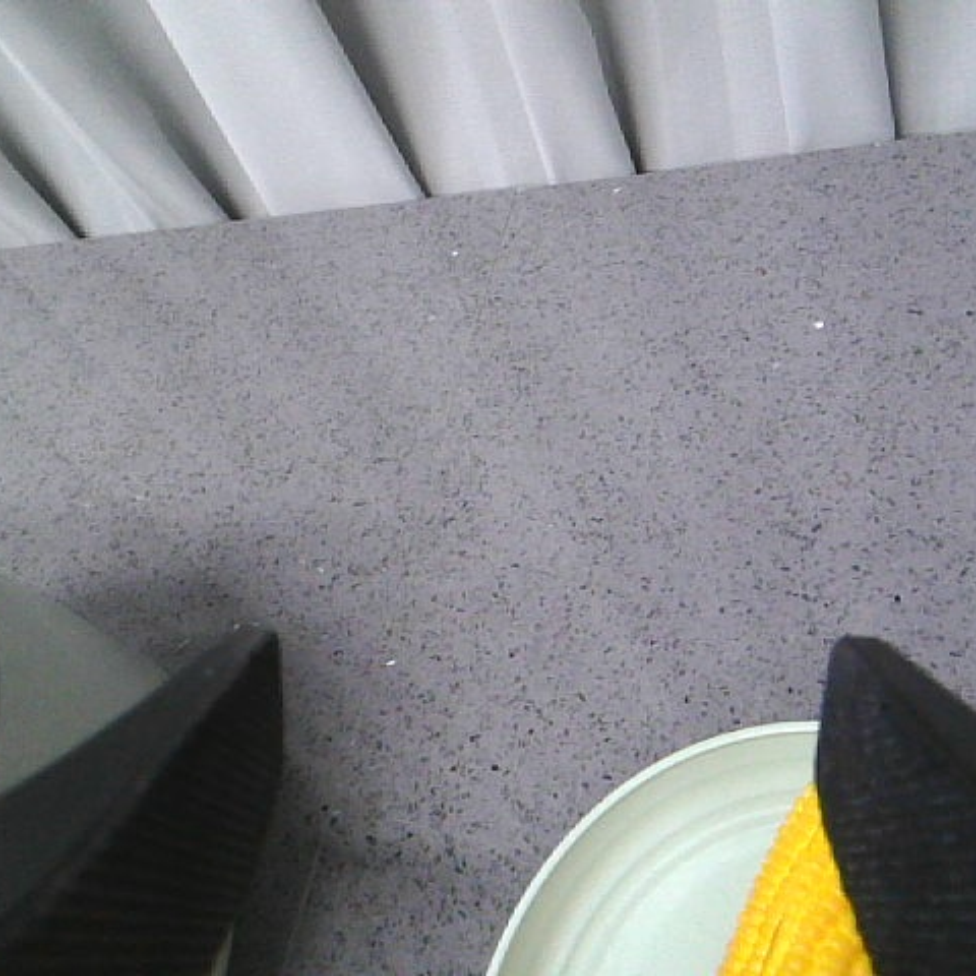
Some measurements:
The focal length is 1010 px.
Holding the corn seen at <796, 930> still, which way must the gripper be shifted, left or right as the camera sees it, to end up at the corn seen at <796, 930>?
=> right
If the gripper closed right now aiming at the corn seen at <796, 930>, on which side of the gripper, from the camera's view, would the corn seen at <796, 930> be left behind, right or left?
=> right
